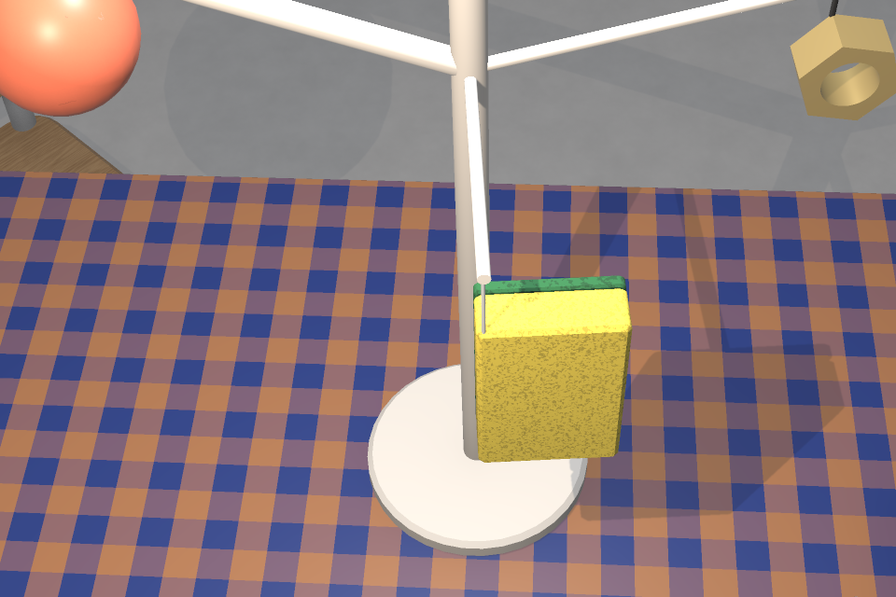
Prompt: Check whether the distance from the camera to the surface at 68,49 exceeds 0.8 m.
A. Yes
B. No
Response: B. No

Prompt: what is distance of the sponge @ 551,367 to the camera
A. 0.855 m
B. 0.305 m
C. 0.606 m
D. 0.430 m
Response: C. 0.606 m

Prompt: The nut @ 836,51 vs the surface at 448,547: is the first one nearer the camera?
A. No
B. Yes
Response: B. Yes

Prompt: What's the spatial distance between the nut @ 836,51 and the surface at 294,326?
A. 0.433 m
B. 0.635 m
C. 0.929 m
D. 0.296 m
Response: A. 0.433 m

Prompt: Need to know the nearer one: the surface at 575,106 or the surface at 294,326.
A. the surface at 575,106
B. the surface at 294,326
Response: B. the surface at 294,326

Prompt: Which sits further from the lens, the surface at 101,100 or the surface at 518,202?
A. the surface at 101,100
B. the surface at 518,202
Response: B. the surface at 518,202

